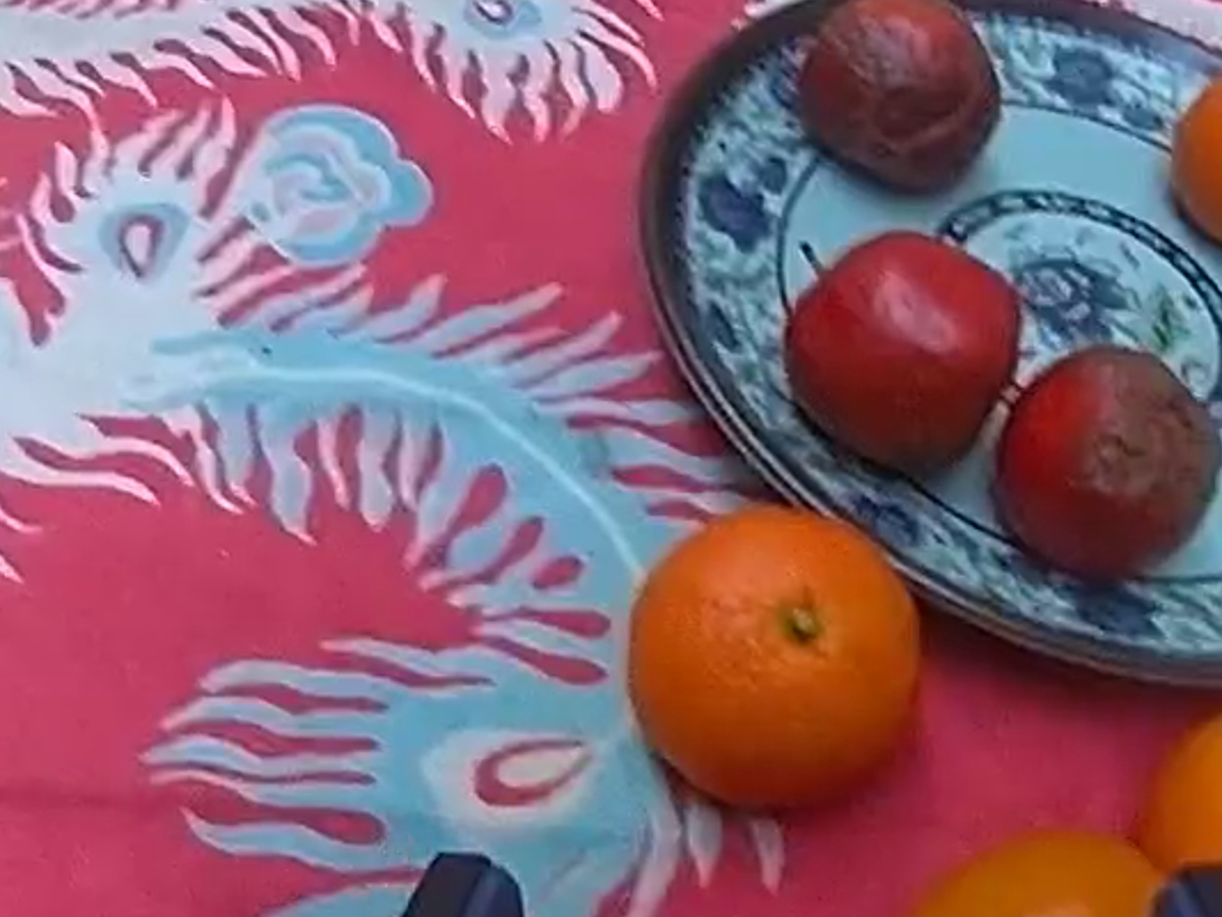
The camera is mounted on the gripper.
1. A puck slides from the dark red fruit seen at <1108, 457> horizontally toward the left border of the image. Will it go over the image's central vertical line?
yes
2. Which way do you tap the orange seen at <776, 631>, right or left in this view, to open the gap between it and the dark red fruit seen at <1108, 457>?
left
